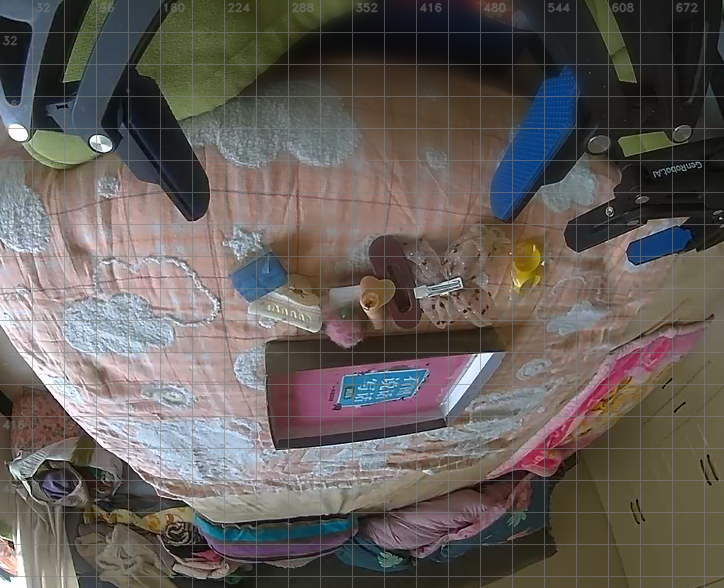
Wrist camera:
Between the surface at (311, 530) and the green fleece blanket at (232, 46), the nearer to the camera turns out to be the green fleece blanket at (232, 46).
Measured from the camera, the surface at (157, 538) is 115 centimeters away.
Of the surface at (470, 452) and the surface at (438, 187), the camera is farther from the surface at (470, 452).
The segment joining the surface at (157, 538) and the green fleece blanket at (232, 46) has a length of 190 centimeters.
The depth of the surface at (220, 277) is 30 centimeters.
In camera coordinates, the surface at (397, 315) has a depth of 35 centimeters.
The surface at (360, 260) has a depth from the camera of 33 centimeters.
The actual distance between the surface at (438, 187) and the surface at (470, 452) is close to 76 centimeters.
